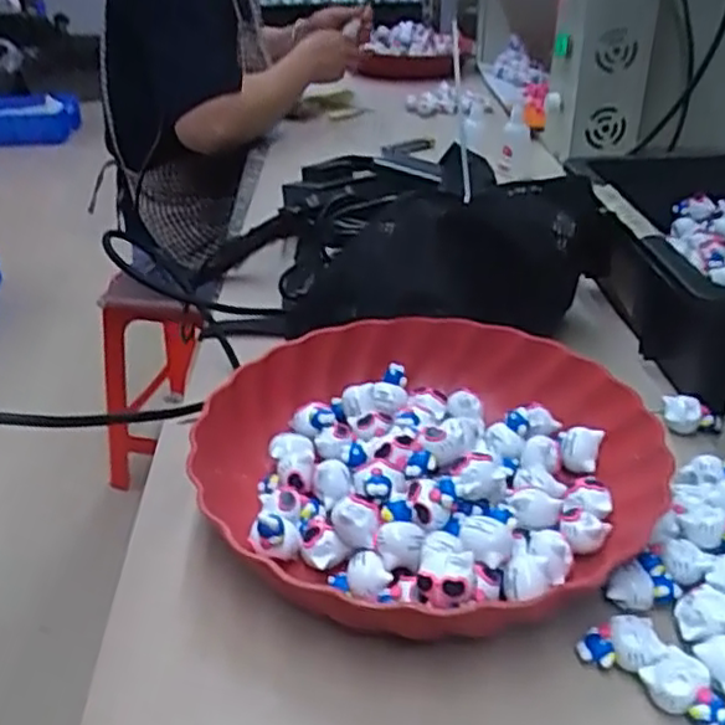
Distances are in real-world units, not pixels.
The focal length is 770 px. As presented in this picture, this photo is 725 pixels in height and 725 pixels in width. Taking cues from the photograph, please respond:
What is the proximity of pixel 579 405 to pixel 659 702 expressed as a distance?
7.80 inches

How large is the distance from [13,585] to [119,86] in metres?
1.26

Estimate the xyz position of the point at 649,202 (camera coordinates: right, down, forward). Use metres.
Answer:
(0.282, -0.157, 0.759)

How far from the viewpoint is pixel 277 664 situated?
348 millimetres

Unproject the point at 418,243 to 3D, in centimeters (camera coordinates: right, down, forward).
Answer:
(4.5, -9.5, 61.8)

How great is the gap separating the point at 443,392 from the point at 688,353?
0.19 meters

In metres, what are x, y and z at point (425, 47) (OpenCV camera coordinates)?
(0.153, -0.767, 1.884)

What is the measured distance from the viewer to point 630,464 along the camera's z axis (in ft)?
1.40

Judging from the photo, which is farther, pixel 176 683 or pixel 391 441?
pixel 391 441

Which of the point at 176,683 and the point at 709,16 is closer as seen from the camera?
the point at 176,683

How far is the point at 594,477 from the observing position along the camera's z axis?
1.426 ft

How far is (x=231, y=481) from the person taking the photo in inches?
17.15

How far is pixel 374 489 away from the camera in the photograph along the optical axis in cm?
37.9

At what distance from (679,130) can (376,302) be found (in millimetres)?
632

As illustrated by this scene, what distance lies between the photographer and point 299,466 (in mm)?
429

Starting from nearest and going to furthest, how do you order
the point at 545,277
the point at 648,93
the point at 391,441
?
the point at 391,441 < the point at 545,277 < the point at 648,93

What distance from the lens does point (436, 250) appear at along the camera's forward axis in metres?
0.61

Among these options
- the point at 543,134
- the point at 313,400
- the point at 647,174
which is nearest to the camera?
the point at 313,400

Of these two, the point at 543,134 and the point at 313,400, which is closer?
the point at 313,400

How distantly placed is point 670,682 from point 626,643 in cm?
2.2

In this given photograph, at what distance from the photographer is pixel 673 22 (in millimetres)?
876

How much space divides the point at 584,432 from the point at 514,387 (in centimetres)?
6.8

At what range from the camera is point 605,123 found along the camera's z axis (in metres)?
1.04
